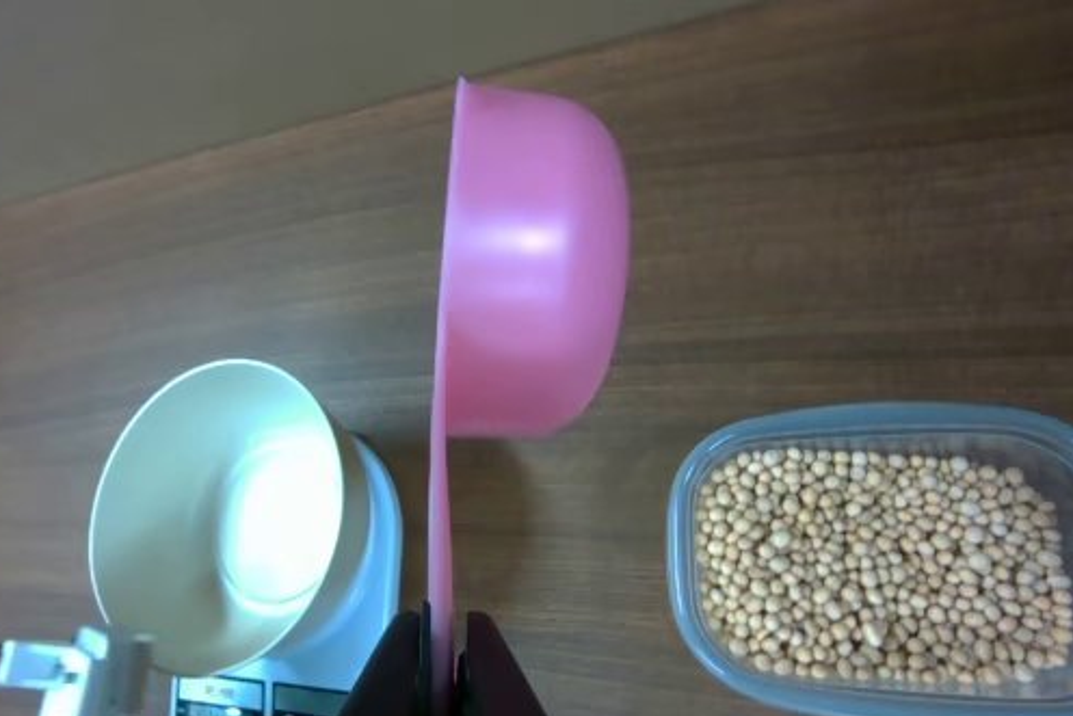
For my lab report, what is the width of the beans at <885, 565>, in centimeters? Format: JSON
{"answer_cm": 9.2}
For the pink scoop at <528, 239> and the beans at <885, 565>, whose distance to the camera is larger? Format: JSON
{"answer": "beans"}
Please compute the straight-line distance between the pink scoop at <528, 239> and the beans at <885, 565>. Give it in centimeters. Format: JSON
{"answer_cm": 27.0}
